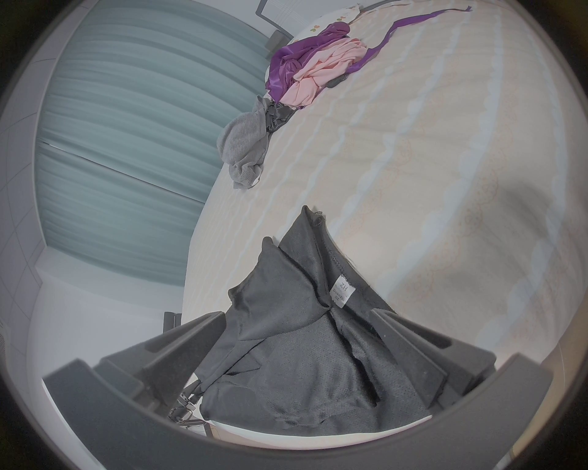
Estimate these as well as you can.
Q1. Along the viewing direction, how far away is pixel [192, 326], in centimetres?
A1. 6 cm

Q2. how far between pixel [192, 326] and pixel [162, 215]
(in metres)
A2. 1.99 m

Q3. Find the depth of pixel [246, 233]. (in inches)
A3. 13 in

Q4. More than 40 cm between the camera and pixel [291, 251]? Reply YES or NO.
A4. NO

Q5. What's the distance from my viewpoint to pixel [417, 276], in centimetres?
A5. 9 cm

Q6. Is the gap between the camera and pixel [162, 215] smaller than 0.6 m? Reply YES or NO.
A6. NO

